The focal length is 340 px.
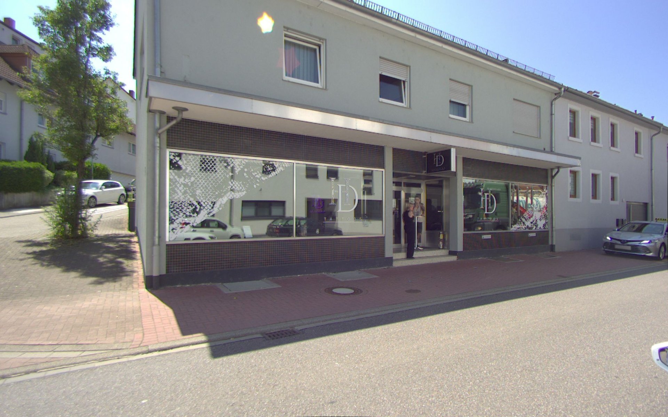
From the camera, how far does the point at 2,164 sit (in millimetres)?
16435

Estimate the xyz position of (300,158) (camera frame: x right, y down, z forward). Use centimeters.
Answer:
(-90, -124, 844)

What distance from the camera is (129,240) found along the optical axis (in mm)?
10189

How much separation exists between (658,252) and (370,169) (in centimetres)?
1366

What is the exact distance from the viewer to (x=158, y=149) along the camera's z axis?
6.83 m

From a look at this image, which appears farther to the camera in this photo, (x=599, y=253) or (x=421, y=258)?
(x=599, y=253)

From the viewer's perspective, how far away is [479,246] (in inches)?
481

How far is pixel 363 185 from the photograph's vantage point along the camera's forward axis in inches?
437

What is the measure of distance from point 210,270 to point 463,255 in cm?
830

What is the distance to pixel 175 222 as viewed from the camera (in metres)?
6.98

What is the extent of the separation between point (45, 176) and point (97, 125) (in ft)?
36.8

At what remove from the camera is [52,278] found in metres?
6.65

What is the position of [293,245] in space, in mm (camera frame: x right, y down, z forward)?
(-1066, 820, 8373)

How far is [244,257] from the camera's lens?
25.4 ft

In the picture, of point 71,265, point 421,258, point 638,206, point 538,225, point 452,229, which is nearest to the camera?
point 71,265

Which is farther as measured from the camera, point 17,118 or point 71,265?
point 17,118

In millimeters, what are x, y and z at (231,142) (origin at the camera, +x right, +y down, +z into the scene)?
(-2341, -1472, 7605)

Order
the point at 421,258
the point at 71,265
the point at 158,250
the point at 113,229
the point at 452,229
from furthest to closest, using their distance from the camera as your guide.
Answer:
the point at 113,229
the point at 452,229
the point at 421,258
the point at 71,265
the point at 158,250

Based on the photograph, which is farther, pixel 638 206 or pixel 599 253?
pixel 638 206

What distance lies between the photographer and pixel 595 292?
689cm

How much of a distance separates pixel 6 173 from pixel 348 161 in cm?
1786

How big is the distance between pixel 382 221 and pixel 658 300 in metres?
5.95

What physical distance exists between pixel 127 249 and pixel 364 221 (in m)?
6.36
